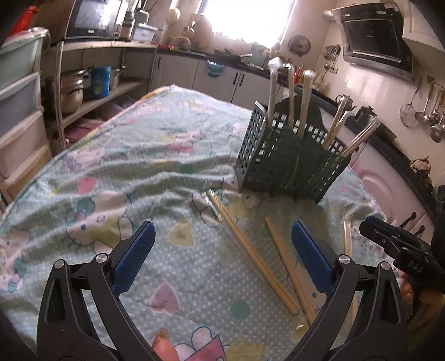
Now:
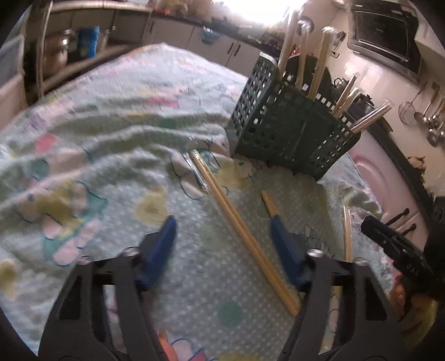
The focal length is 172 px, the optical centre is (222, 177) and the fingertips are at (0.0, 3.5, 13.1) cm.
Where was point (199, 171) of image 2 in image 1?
[214, 205]
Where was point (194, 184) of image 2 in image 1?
[211, 216]
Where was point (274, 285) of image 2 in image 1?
[276, 288]
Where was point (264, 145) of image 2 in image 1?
[266, 180]
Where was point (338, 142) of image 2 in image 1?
[330, 168]
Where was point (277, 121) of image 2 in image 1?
[273, 160]
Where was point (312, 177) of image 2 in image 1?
[312, 200]
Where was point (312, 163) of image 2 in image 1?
[310, 189]
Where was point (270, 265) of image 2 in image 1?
[271, 274]
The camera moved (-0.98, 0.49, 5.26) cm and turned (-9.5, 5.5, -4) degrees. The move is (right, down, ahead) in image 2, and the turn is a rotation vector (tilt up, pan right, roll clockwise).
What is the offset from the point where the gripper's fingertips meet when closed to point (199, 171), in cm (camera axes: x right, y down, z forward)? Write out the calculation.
Same point in image 1: (214, 205)
Lens distortion: small
With the camera's turn undone = (214, 205) rotated by (9.5, -5.5, 4) degrees = (197, 175)
Shift in y = 175 - 171 = 4 px, too small to triangulate
Estimated depth ≈ 16.8 cm
Right of the camera = (x - centre x) × depth / focal length = (199 - 222) × 16.8 / 172 = -2.2 cm
Down from the camera = (y - centre y) × depth / focal length = (171 - 177) × 16.8 / 172 = -0.6 cm
From the fingertips = (right, down, depth) - fingertips = (-2.2, -0.6, 16.8) - (0.0, 3.5, 13.1) = (-2.2, -4.1, 3.7) cm
Is that point where the fingertips would close? no
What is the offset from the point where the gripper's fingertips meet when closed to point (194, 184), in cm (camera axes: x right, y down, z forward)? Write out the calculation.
Same point in image 1: (211, 216)
Lens distortion: small
With the camera's turn undone = (211, 216) rotated by (9.5, -5.5, 4) degrees = (193, 186)
Shift in y = 186 - 184 = 2 px, too small to triangulate
Estimated depth ≈ 15.6 cm
Right of the camera = (x - centre x) × depth / focal length = (194 - 222) × 15.6 / 172 = -2.5 cm
Down from the camera = (y - centre y) × depth / focal length = (184 - 177) × 15.6 / 172 = 0.6 cm
From the fingertips = (right, down, depth) - fingertips = (-2.5, 0.6, 15.6) - (0.0, 3.5, 13.1) = (-2.5, -2.9, 2.5) cm
Is that point where the fingertips would close? no
